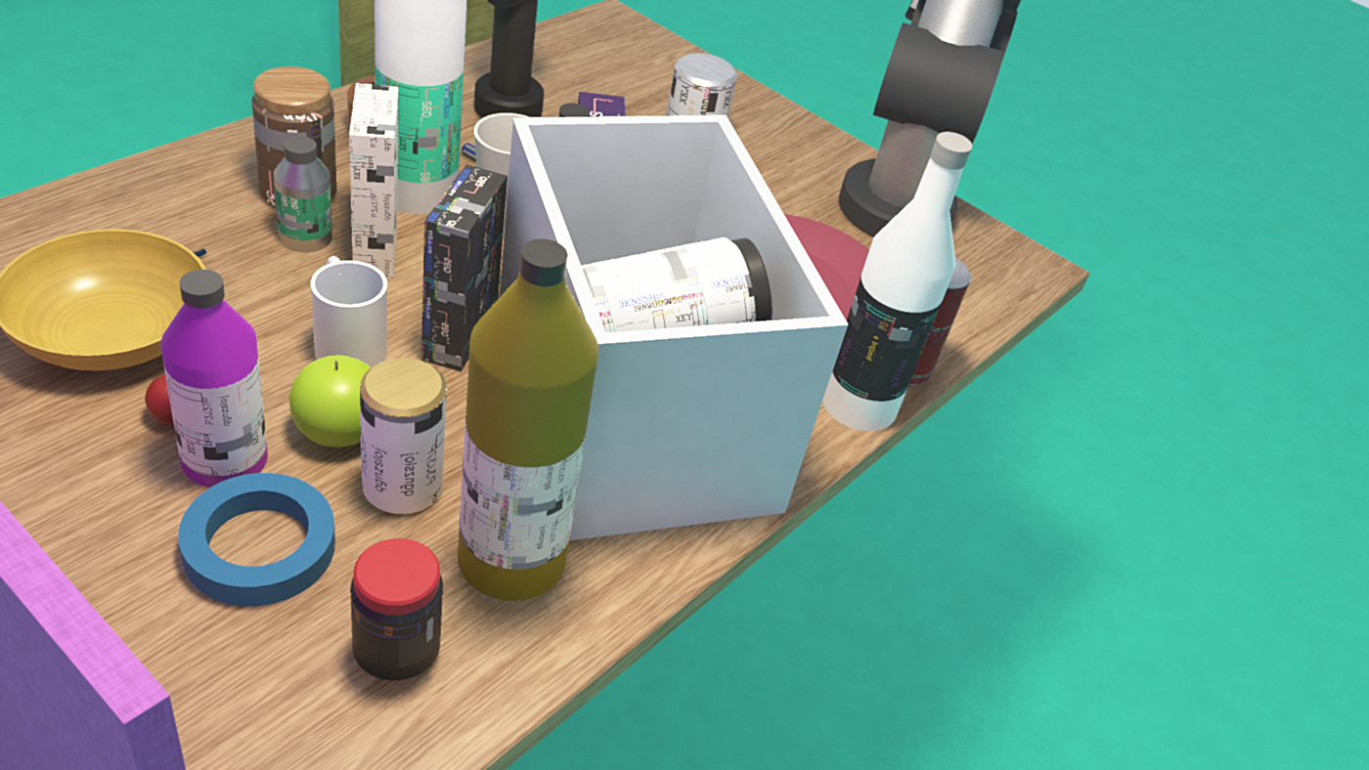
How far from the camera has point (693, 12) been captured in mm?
3645

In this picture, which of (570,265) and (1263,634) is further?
(1263,634)

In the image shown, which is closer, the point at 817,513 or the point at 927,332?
the point at 927,332

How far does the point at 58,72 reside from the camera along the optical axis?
9.388 feet

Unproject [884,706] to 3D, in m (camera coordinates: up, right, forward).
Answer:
(-0.516, 0.320, 1.940)

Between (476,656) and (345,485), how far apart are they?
202 mm

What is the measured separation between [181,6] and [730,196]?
102.95 inches

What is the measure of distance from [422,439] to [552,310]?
215 millimetres

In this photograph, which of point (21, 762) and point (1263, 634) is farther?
point (1263, 634)

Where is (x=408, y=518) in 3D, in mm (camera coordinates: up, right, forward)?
(-110, -228, 999)

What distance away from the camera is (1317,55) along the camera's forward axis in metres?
4.19

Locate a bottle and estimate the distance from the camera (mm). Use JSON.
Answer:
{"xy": [302, 197], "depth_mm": 1182}

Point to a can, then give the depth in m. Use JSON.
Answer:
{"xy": [402, 435], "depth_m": 0.934}

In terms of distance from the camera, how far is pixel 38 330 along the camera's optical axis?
1071 millimetres

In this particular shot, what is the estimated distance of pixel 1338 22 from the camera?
4.45 metres

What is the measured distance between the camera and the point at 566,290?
31.47 inches

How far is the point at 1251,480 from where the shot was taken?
8.177 ft

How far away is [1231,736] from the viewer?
201.0cm

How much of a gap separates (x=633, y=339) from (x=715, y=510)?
0.23m
